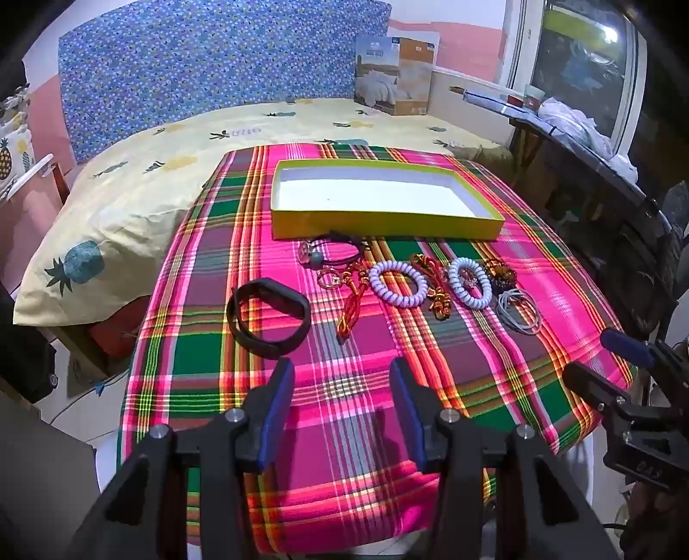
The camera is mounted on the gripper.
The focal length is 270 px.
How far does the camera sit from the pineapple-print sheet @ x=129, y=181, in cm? 50.7 centimetres
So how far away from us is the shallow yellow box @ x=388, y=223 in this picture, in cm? 26.1 centimetres
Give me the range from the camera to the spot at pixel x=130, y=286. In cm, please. 46.2 centimetres
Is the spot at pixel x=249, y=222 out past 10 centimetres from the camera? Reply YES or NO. YES
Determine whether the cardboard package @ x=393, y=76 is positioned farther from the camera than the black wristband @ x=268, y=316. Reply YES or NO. YES
